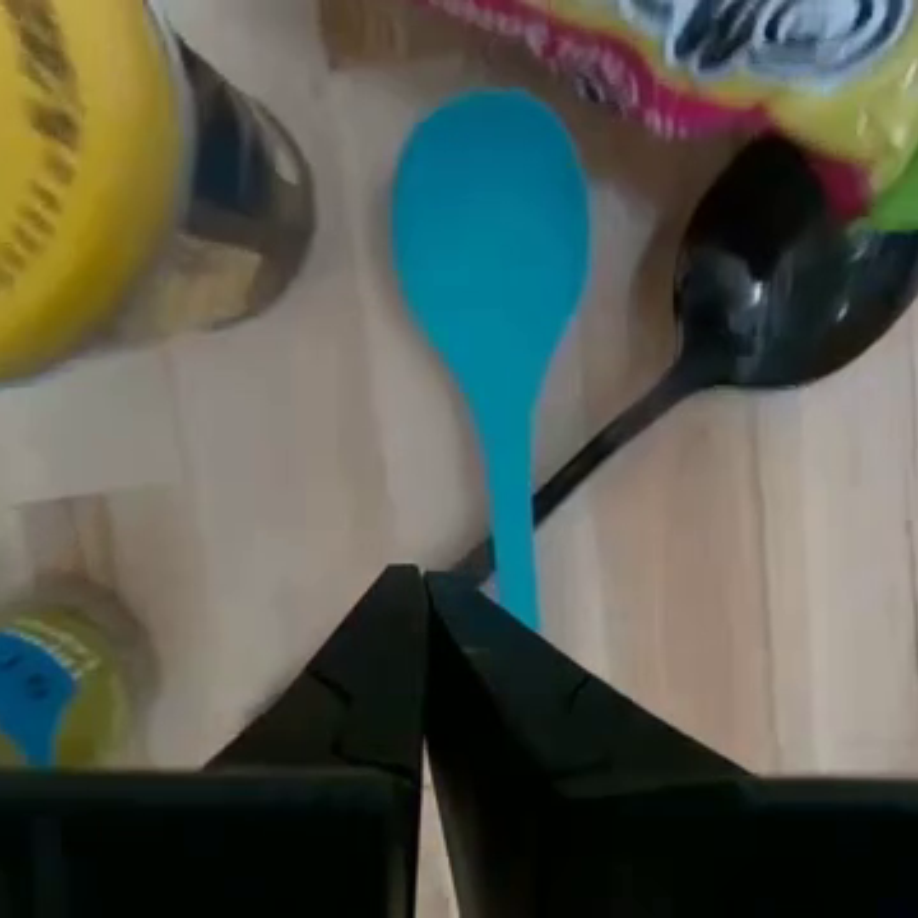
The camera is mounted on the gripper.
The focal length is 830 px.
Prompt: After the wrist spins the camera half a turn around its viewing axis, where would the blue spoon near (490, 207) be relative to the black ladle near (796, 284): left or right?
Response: right

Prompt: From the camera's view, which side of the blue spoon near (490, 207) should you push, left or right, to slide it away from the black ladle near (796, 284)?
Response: right

